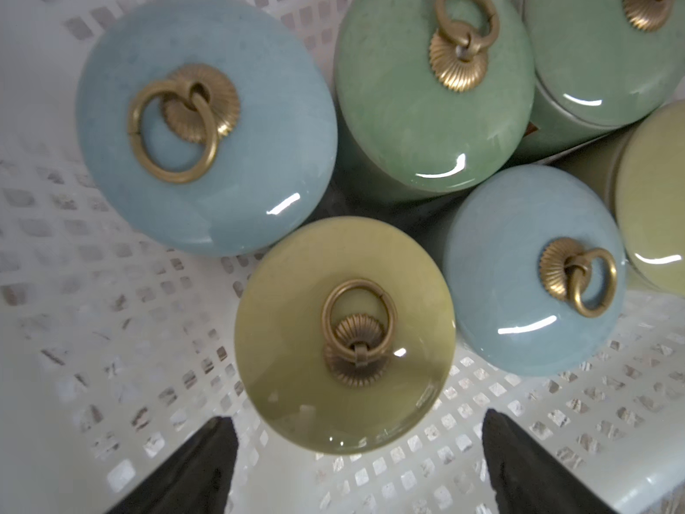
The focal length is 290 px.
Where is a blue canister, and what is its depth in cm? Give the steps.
Position in the image: (206, 115)
Edge pixels: (99, 188), (313, 62)
Apparent span = sqrt((313 - 99)^2 + (188 - 62)^2) = 248 px
Actual span ≈ 7.3 cm
Distance = focal length * actual span / apparent span = 290 * 7.3 / 248 = 8.5 cm
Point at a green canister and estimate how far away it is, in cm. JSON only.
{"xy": [435, 78], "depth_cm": 9.6}
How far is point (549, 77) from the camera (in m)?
0.111
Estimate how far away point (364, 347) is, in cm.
9.0
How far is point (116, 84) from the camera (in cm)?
7.9
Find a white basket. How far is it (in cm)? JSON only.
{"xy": [91, 360], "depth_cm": 10.1}
